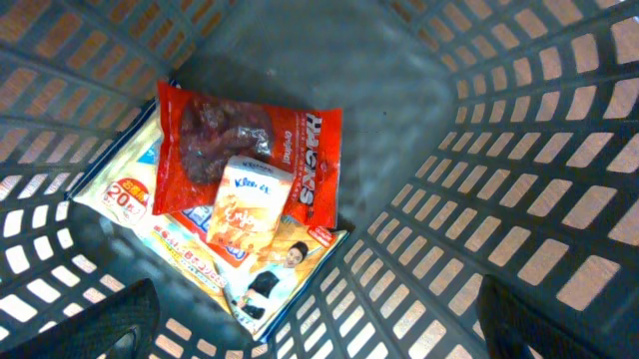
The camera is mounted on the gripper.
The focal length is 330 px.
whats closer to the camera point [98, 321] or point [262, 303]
Point [98, 321]
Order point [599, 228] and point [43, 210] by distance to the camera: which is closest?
Point [599, 228]
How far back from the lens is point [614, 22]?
17.9 cm
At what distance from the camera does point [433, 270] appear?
21.8 cm
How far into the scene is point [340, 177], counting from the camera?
33.1 cm
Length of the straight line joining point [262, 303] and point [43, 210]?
19.3 cm
